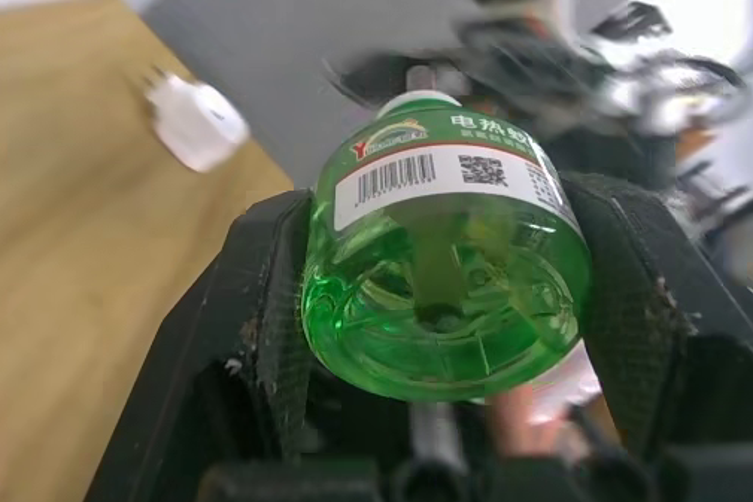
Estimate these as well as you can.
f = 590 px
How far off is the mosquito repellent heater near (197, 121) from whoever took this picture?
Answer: 46.3 cm.
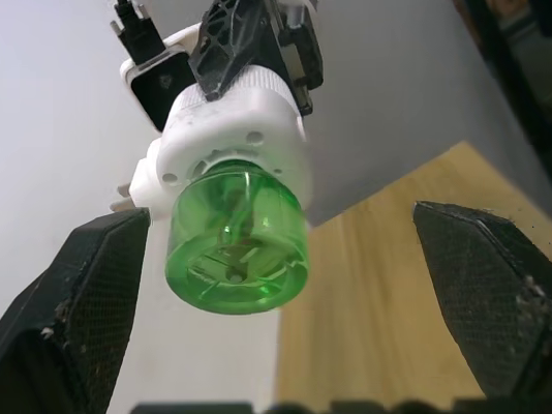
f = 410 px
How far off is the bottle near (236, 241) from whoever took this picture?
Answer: 11.4 cm.
